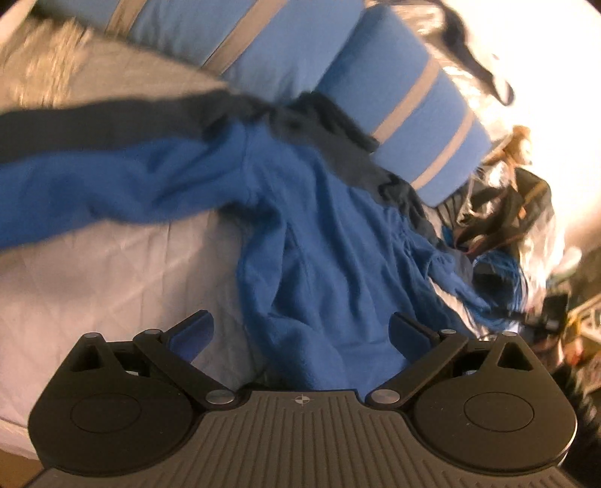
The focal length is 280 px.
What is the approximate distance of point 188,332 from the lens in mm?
102

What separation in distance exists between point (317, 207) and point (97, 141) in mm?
301

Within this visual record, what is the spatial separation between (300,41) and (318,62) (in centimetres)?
6.1

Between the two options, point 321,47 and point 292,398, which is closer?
point 292,398

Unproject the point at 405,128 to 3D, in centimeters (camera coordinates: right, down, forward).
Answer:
(24.3, -29.3, 57.7)

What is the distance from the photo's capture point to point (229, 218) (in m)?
0.312

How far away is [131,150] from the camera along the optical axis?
0.766 feet

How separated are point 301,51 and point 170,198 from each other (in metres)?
0.367

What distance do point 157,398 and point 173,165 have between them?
25.7 centimetres

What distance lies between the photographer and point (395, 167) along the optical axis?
2.179 ft

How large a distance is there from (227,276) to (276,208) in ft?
0.334

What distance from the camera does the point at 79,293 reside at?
174mm

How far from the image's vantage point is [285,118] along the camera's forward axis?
41.1 centimetres

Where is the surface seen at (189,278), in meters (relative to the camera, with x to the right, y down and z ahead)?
(-0.108, 0.025, 0.249)

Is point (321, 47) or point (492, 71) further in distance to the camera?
point (492, 71)

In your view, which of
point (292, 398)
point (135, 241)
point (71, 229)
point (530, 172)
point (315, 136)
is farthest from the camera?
point (530, 172)

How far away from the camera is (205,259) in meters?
0.269

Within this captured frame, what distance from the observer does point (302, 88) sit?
461 mm

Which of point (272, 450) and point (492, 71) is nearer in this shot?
point (272, 450)

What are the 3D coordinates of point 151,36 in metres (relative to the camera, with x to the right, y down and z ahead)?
(-0.240, -0.344, 0.291)

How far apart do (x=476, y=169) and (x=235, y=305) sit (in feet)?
2.998

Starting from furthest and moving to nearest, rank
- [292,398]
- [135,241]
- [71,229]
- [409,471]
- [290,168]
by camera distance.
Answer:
1. [290,168]
2. [135,241]
3. [71,229]
4. [292,398]
5. [409,471]

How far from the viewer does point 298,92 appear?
463 millimetres
